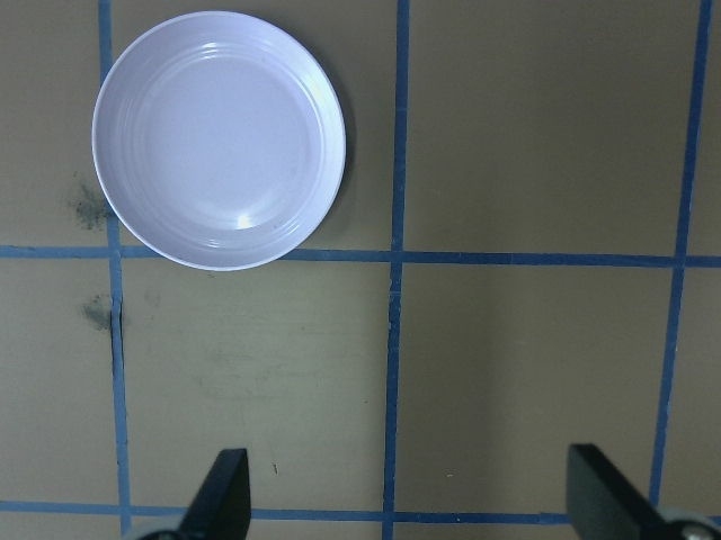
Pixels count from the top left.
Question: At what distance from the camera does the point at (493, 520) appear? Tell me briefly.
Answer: From the lens, the point at (493, 520) is about 0.472 m away.

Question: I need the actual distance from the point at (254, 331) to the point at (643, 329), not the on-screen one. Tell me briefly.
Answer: The point at (643, 329) lies at a distance from the point at (254, 331) of about 0.336 m.

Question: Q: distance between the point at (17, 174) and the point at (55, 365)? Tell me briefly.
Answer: Measured in 3D, the distance from the point at (17, 174) to the point at (55, 365) is 0.166 m.

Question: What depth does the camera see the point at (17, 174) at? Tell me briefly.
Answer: Looking through the camera, the point at (17, 174) is about 0.434 m away.

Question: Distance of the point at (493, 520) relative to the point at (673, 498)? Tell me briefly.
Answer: The estimated distance from the point at (493, 520) to the point at (673, 498) is 0.163 m.

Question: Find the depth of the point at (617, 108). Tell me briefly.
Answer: The depth of the point at (617, 108) is 0.423 m.

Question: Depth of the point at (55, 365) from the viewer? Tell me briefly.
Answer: The distance from the camera to the point at (55, 365) is 0.455 m.

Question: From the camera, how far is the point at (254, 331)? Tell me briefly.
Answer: The distance between the lens and the point at (254, 331) is 0.450 m.

